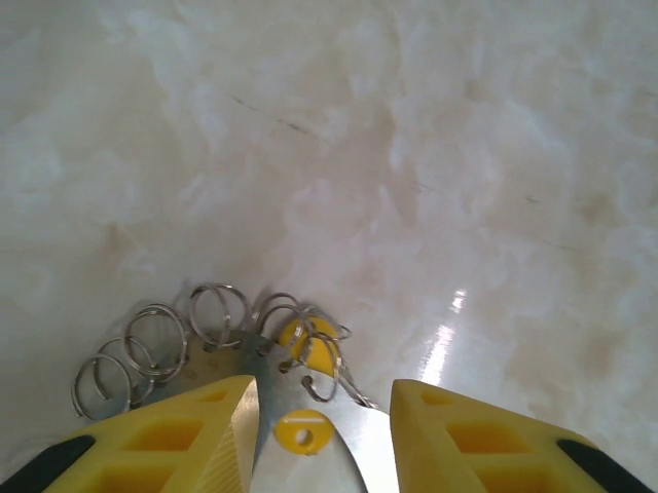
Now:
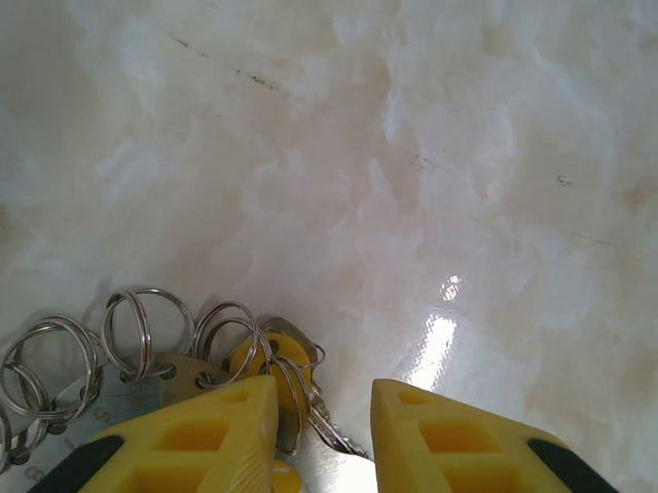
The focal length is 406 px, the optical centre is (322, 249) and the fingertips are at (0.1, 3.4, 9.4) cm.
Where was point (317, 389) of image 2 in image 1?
[343, 359]
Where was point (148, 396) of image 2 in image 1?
[223, 362]
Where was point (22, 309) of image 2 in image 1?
[129, 299]
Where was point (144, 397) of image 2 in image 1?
[220, 363]
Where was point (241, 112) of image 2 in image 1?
[282, 151]
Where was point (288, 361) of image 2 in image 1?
[326, 334]
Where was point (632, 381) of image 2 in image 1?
[590, 359]
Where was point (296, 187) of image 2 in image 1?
[324, 207]
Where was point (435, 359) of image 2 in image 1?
[432, 339]
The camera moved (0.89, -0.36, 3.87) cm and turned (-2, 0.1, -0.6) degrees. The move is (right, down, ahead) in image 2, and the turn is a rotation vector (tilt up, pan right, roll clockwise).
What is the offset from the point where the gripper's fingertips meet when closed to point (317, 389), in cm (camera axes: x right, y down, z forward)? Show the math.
Match in image 1: (343, 359)
Lens distortion: small
Without the rotation = (343, 359) rotated by (2, -0.1, 0.6) degrees = (341, 344)
Shift in y = 344 - 389 = -45 px
Pixels from centre = 344 - 249 = 95 px
Depth = (focal length * move down - pixels from centre * move ahead) / shift = (406 * (-0.36) - 95 * 3.87) / (-45) = (-146.16 - 367.65) / (-45) = -513.81 / (-45) = 11.4 cm
Right of the camera = (x - centre x) * depth / focal length = (317 - 322) * 11.4 / 406 = -0.1 cm
Down from the camera = (y - centre y) * depth / focal length = (389 - 249) * 11.4 / 406 = 3.9 cm
Offset = (right, down, depth) - fingertips = (-0.1, 3.9, 11.4) - (0.1, 3.4, 9.4) = (-0.2, 0.5, 2.0) cm
Between the fingers? no
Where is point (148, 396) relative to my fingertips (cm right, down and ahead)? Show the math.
Match in image 1: (223, 362)
Lens distortion: small
Without the rotation = (223, 362) rotated by (2, -0.1, 0.6) degrees = (222, 346)
Shift in x = 222 - 148 = 74 px
Pixels from centre = 222 - 322 = -100 px
Depth = (focal length * move right - pixels from centre * move ahead) / shift = (406 * 0.89 - (-100) * 3.87) / 74 = (361.34 - (-387)) / 74 = 748.34 / 74 = 10.1 cm
Right of the camera = (x - centre x) * depth / focal length = (148 - 322) * 10.1 / 406 = -4.3 cm
Down from the camera = (y - centre y) * depth / focal length = (396 - 249) * 10.1 / 406 = 3.7 cm
Offset = (right, down, depth) - fingertips = (-4.3, 3.7, 10.1) - (0.1, 3.4, 9.4) = (-4.4, 0.3, 0.7) cm
Between the fingers? maybe
